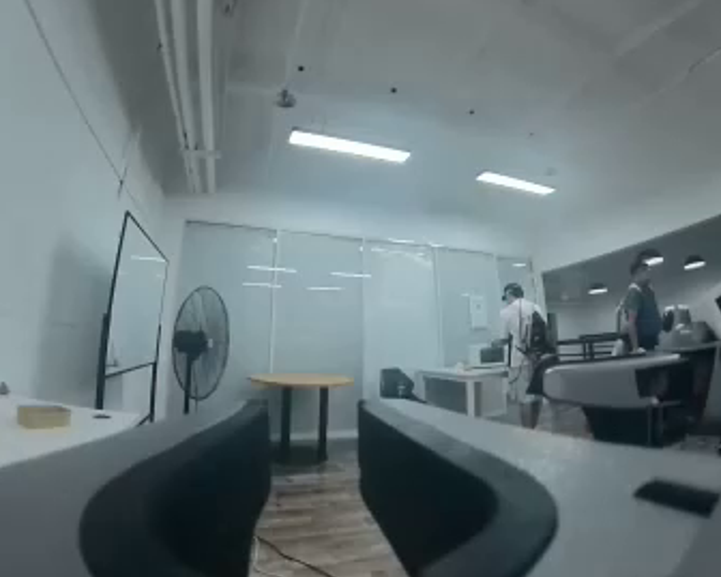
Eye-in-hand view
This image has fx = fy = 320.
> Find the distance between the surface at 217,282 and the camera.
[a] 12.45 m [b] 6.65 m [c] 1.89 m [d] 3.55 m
d
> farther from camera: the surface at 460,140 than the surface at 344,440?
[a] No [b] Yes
b
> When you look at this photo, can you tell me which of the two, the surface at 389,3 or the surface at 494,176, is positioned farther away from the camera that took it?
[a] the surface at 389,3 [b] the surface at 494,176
b
